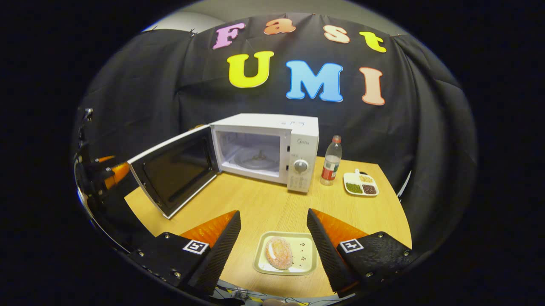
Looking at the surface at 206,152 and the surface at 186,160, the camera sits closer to the surface at 186,160.
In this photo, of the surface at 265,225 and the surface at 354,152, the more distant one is the surface at 354,152.
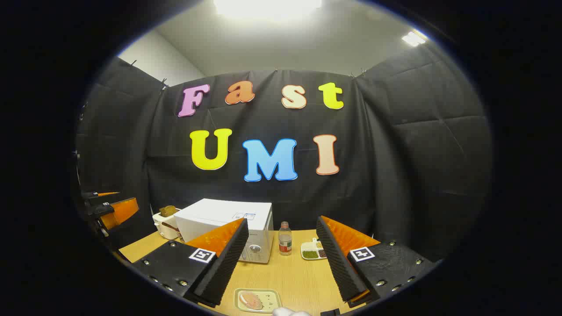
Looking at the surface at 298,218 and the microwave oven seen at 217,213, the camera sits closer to the microwave oven seen at 217,213.
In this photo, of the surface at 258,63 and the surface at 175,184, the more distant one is the surface at 258,63.
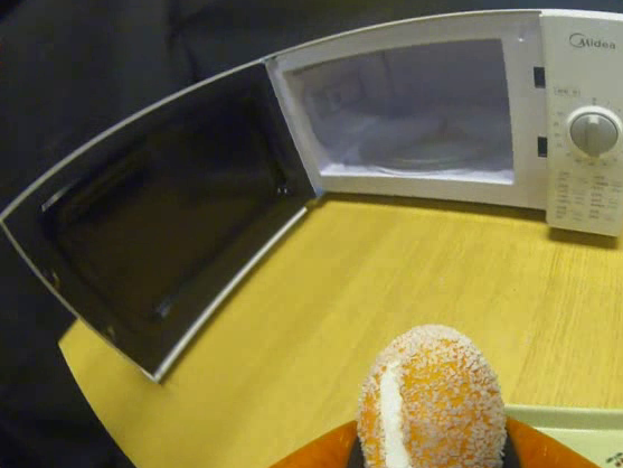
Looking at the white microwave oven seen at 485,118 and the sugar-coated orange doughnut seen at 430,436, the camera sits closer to the sugar-coated orange doughnut.
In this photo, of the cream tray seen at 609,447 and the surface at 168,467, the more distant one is the surface at 168,467.
